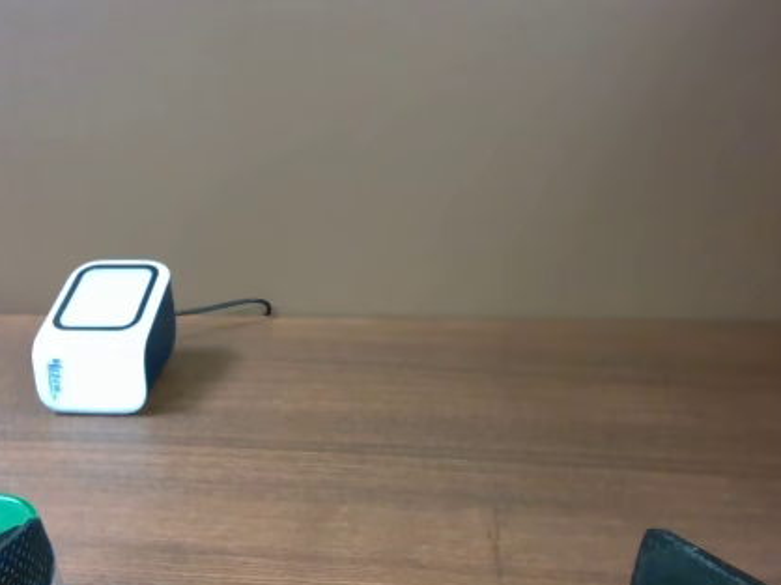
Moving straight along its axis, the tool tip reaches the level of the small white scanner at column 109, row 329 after 0.357 meters.
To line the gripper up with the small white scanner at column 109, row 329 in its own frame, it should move 0.184 meters to the left and 0.121 meters down.
